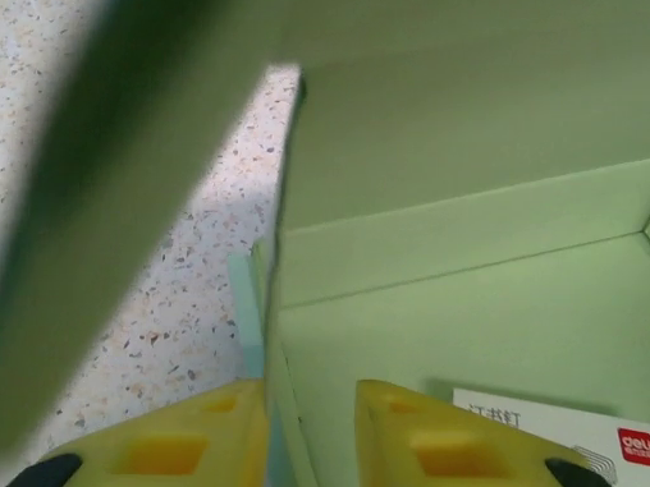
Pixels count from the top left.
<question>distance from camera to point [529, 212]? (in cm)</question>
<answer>16.0 centimetres.</answer>
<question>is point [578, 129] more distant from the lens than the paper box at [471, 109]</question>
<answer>Yes.</answer>
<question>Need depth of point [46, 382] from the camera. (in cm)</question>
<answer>15.6 centimetres.</answer>
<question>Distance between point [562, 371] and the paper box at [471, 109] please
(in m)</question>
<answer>0.097 metres.</answer>
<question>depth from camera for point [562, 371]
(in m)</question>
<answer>0.158 metres.</answer>
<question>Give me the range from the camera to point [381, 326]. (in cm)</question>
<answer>16.6 centimetres.</answer>
